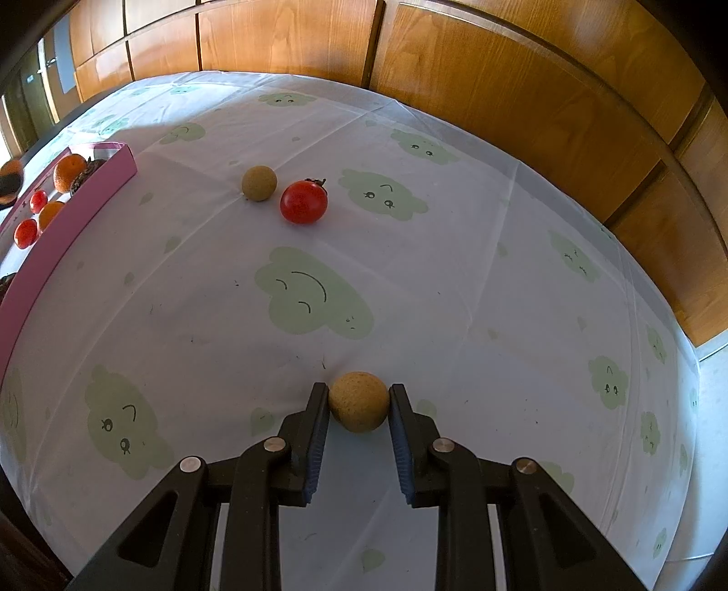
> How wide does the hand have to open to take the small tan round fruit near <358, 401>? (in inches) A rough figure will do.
Roughly 1 inch.
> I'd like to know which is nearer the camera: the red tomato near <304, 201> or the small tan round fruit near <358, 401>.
The small tan round fruit.
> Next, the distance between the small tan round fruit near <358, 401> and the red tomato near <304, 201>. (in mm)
Roughly 113 millimeters.
